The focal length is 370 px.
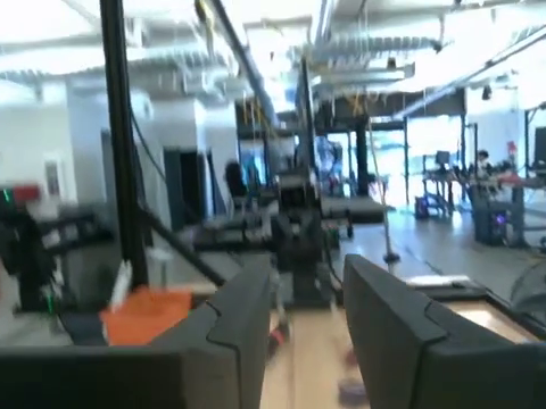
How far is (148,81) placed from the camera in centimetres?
515.4

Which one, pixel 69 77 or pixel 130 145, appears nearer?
pixel 130 145

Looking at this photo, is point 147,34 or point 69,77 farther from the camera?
point 69,77

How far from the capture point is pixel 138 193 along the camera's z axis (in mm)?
769

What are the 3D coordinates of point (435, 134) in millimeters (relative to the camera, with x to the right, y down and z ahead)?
(2304, -994, 5207)

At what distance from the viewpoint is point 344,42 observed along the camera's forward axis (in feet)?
15.889

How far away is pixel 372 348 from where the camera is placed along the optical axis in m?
0.083

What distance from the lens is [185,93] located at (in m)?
5.219

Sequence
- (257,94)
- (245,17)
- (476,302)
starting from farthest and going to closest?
(257,94) → (245,17) → (476,302)

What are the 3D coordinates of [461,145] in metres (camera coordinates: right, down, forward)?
(2.636, -0.820, 5.118)

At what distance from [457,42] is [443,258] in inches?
107.91

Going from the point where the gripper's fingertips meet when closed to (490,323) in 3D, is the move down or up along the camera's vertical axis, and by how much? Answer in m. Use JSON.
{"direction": "down", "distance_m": 0.191}

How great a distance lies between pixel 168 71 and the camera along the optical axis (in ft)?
16.884

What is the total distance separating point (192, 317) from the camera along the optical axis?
2.61 inches

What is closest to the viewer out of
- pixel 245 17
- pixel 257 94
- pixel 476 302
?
pixel 476 302

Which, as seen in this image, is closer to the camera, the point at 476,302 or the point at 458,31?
the point at 476,302

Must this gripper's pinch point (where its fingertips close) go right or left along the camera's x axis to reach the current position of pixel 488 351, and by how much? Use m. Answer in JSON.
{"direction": "right", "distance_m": 0.017}

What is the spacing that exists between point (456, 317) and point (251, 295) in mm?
39

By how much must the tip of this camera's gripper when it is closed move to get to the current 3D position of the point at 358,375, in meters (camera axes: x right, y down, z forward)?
(0.107, 0.217, 0.395)

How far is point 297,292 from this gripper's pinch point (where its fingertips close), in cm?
69.8

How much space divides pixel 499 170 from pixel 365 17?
2.689 m

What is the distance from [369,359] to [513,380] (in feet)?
0.150

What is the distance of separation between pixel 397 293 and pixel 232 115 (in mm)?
5449

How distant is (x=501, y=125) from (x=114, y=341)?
18.342ft

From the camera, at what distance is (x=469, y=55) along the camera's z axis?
4.824m

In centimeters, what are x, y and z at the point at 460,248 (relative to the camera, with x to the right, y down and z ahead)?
(245.5, 57.4, 479.0)

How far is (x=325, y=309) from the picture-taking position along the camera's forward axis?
751mm
